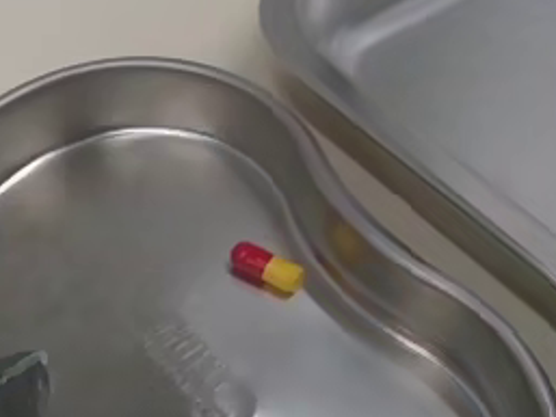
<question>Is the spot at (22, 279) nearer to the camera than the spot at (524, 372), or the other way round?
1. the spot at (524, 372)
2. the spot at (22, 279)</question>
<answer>1.</answer>
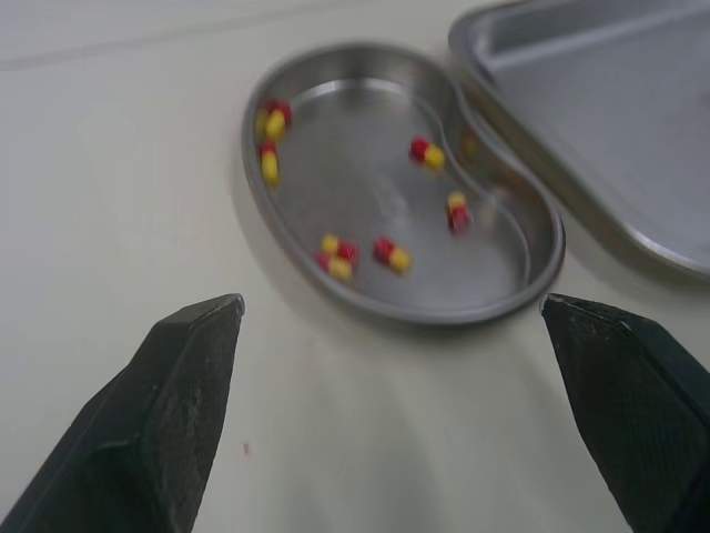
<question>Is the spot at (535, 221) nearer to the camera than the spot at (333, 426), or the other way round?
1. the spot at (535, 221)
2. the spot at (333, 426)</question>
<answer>2.</answer>
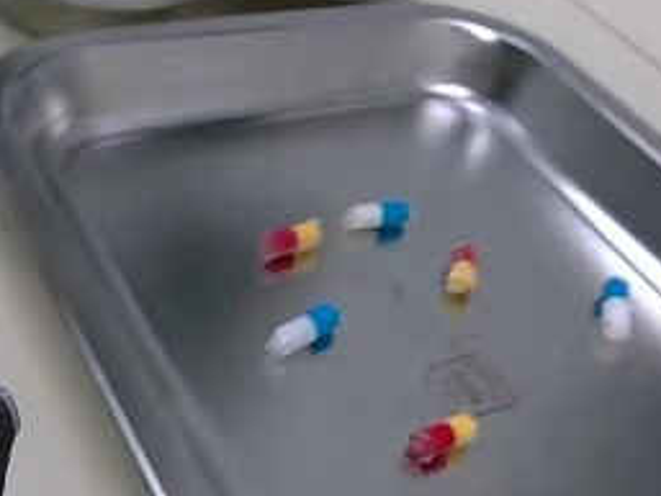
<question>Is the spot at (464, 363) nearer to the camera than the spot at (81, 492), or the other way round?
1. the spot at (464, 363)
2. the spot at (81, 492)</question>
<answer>2.</answer>
